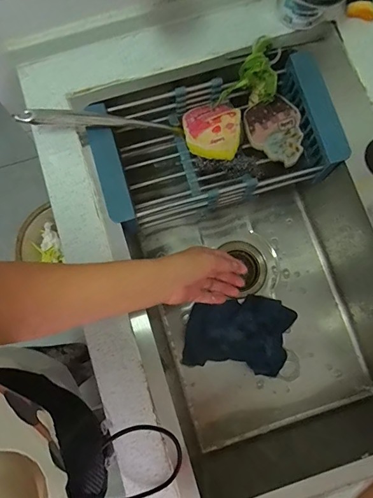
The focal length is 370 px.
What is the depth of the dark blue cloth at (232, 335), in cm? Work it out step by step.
Opposite edges: (186, 322), (295, 321)
Actual size ≈ 20.2 cm
Size in the image = √((295 − 186)² + (322 − 321)²) = 109 px
Depth = focal length × actual size / size in the image = 370 × 20.2 / 109 = 68.6 cm
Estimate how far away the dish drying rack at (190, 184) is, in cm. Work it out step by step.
Opposite edges: (96, 171), (334, 106)
Actual size ≈ 40.9 cm
Size in the image = √((334 − 96)² + (171 − 106)²) = 247 px
Depth = focal length × actual size / size in the image = 370 × 40.9 / 247 = 61.3 cm
